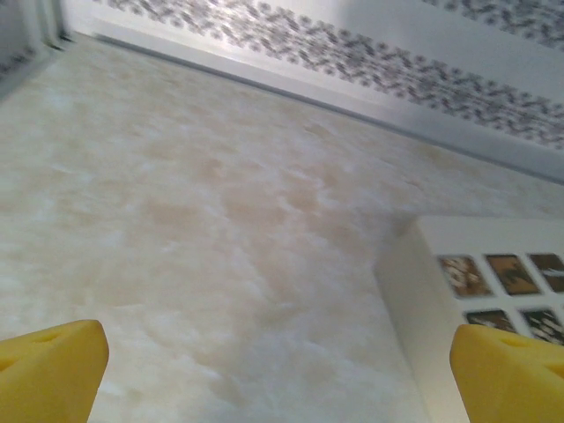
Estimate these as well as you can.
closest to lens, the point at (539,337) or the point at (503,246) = point at (539,337)
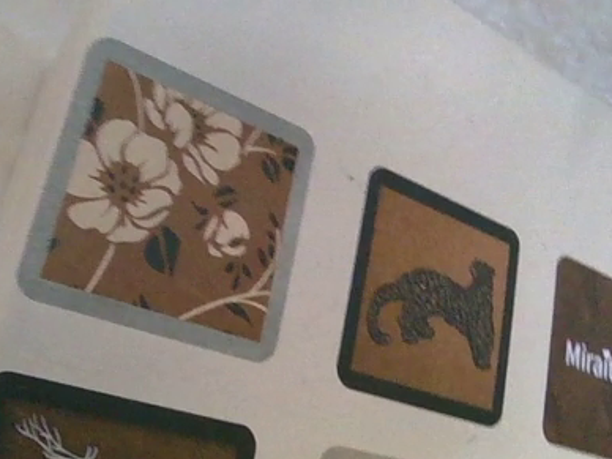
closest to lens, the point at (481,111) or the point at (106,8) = point at (106,8)
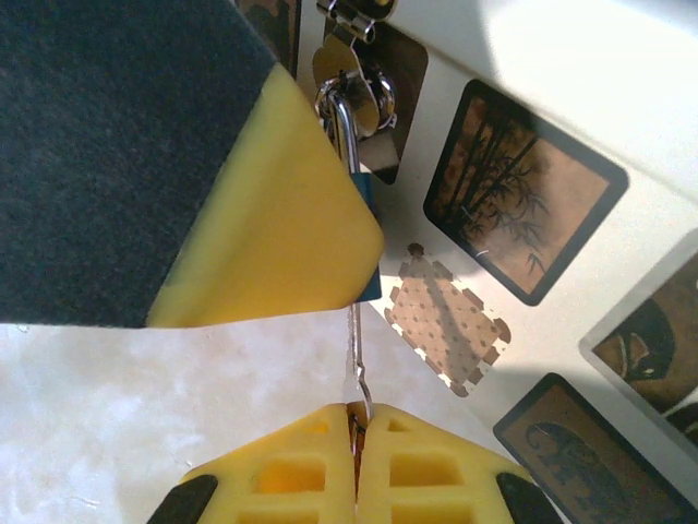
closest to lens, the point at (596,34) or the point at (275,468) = point at (596,34)
